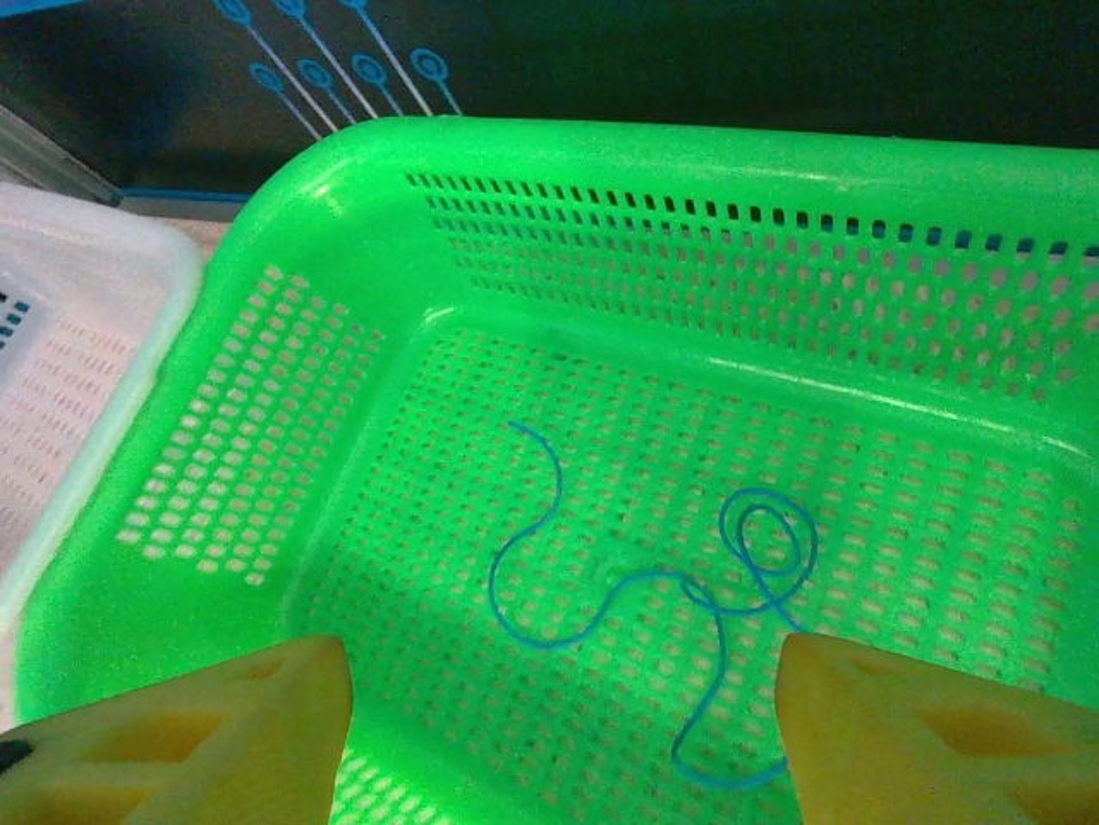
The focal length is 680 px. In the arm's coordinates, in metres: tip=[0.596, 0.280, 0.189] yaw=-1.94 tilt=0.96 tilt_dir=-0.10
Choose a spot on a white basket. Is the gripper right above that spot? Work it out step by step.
White basket: at (97, 279)
Where the gripper would land: (732, 712)
Error right in the image ≈ -0.344 m
Error up in the image ≈ 0.250 m
Image right, in the arm's axes = (cos(yaw), sin(yaw)) = (cos(-1.94), sin(-1.94)) = (-0.361, -0.933)
Image up, in the arm's axes = (-sin(yaw), cos(yaw)) = (0.933, -0.361)
Move = error right × image right + error up × image up = -0.344 × (-0.361, -0.933) + 0.250 × (0.933, -0.361) = (0.357, 0.231) m
New position = tip + move = (0.596, 0.280) + (0.357, 0.231) = (0.953, 0.511) m
Length of the move = √(0.357² + 0.231²) = 0.425 m
Lined up (within 0.02 m)? 0.425 ≥ 0.02, so no
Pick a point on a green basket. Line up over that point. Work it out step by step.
Green basket: at (849, 325)
Where the gripper would land: (732, 712)
Error right in the image ≈ 0.059 m
Error up in the image ≈ 0.121 m
Image right, in the arm's axes = (cos(yaw), sin(yaw)) = (cos(-1.94), sin(-1.94)) = (-0.361, -0.933)
Image up, in the arm's axes = (-sin(yaw), cos(yaw)) = (0.933, -0.361)
Move = error right × image right + error up × image up = 0.059 × (-0.361, -0.933) + 0.121 × (0.933, -0.361) = (0.092, -0.099) m
New position = tip + move = (0.596, 0.280) + (0.092, -0.099) = (0.688, 0.181) m
Length of the move = √(0.092² + (-0.099)²) = 0.135 m
Lined up already (within 0.02 m)? 0.135 ≥ 0.02, so no
